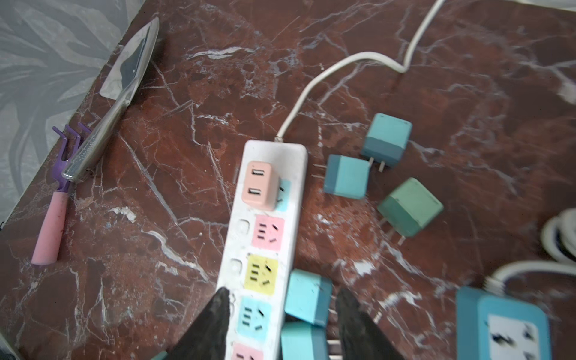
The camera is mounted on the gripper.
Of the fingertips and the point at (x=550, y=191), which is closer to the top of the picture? The point at (x=550, y=191).
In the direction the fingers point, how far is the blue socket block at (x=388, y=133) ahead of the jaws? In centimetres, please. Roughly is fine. Approx. 17 cm.
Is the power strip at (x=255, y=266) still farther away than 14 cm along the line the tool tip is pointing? No.
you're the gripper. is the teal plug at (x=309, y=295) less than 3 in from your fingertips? No.
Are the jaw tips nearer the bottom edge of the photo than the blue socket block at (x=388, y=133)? Yes.
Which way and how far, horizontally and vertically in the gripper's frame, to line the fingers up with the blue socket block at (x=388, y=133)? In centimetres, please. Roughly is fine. Right: 12 cm, up: 3 cm.
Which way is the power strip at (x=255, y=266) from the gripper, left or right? Left.
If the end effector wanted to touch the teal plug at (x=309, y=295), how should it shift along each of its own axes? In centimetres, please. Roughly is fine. Right: 3 cm, down: 11 cm, forward: 8 cm.
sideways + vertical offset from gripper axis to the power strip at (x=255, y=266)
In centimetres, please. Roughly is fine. Left: 3 cm, down: 9 cm.
